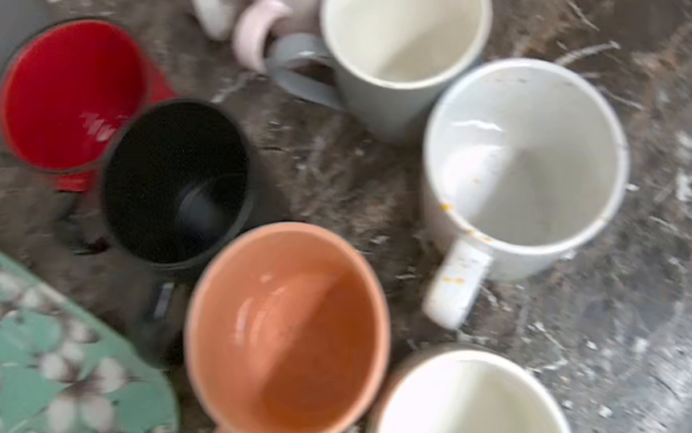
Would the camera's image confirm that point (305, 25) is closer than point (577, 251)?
Yes

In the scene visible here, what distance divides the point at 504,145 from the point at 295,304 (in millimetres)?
157

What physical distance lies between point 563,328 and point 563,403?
0.124 ft

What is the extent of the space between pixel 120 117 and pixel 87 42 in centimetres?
6.2

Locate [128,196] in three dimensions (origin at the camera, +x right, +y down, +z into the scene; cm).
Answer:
(-11.3, -1.0, 28.1)

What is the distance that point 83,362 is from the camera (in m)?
0.332

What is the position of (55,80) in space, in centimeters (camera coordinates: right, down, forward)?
(-17.3, -7.6, 31.9)

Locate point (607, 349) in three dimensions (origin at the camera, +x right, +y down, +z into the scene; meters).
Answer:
(0.148, 0.069, 0.308)

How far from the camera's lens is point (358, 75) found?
0.255m

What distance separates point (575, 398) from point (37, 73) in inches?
13.77

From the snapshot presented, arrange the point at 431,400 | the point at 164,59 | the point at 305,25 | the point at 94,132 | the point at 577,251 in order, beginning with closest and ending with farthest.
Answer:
1. the point at 431,400
2. the point at 305,25
3. the point at 577,251
4. the point at 94,132
5. the point at 164,59

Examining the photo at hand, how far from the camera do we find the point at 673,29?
352 millimetres

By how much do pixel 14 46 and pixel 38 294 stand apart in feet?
0.469

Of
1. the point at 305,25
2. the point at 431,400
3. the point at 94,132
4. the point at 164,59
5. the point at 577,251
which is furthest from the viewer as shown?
the point at 164,59

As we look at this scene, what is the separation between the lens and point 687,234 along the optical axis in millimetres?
320

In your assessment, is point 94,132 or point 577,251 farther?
point 94,132

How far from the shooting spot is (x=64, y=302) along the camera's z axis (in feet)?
1.065

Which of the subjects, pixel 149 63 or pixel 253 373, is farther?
pixel 253 373

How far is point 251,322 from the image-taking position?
31.2 centimetres

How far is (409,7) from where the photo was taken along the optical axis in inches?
11.60

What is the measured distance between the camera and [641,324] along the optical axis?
1.017 feet

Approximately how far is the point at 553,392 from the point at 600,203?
11.5cm

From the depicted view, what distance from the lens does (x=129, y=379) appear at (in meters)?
0.326
